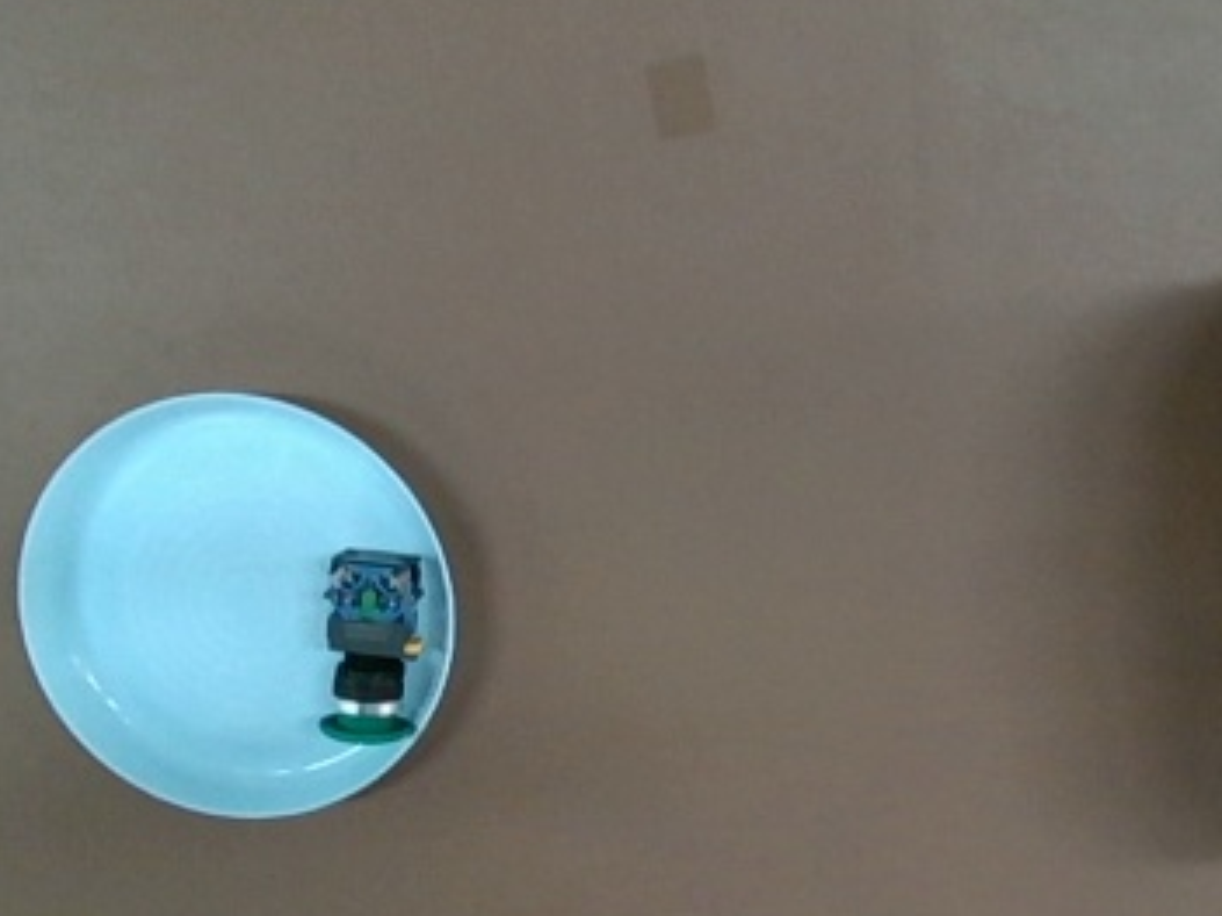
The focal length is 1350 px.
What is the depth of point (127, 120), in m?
0.542
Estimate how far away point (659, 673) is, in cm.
59.1
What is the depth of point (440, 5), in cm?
53.1
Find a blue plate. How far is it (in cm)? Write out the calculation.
Location: (186, 531)
Edges: (19, 606), (454, 606)
Size in the image = 454 - 19 = 435 px
Real size ≈ 18.5 cm
Depth = focal length × real size / size in the image = 1350 × 18.5 / 435 = 57.4 cm
